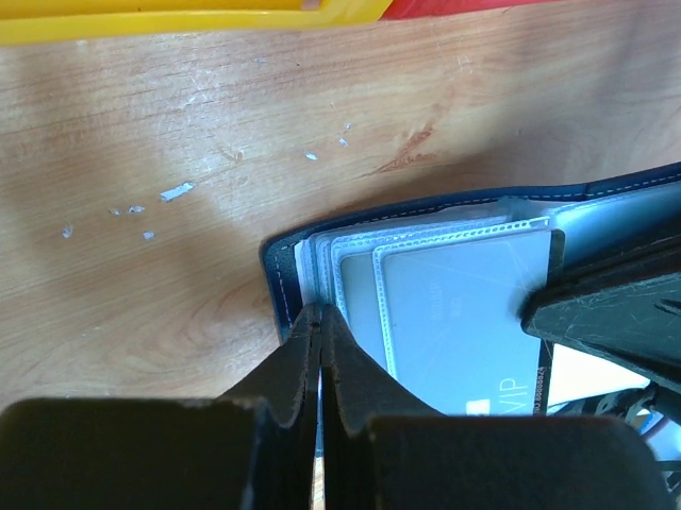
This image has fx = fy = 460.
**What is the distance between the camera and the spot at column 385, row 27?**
Roughly 4.9 inches.

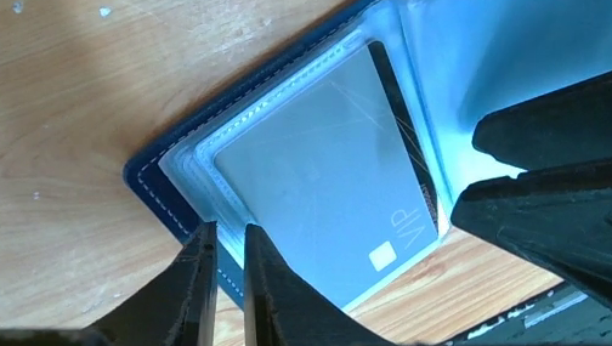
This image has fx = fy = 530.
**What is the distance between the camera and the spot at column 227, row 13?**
Roughly 4.9 inches.

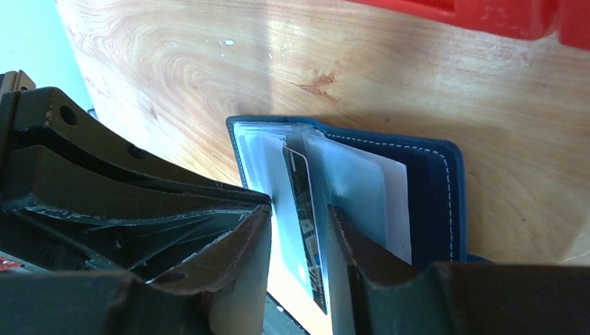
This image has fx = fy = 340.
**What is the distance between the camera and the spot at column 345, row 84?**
Roughly 5.5 inches.

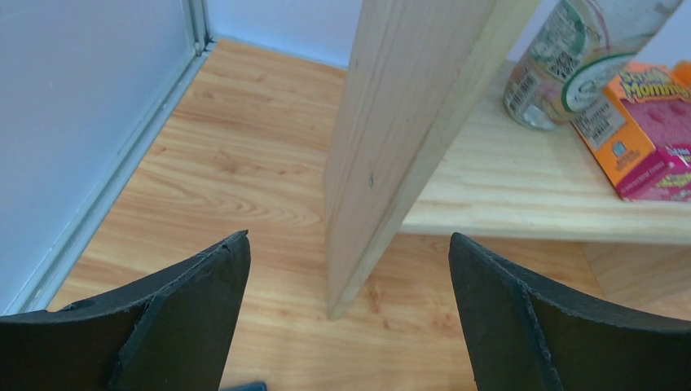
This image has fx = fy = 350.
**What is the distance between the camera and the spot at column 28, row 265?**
Roughly 14.4 inches.

